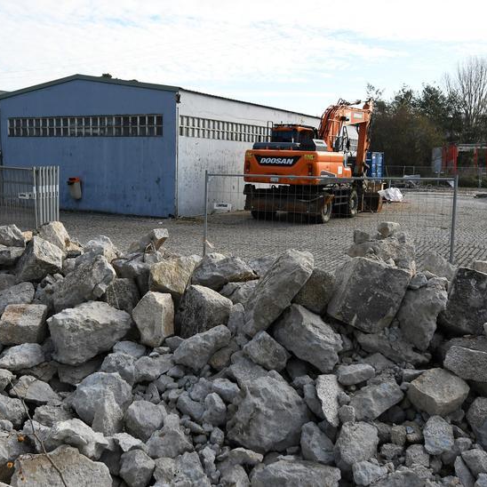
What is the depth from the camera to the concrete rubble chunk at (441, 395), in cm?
448.0
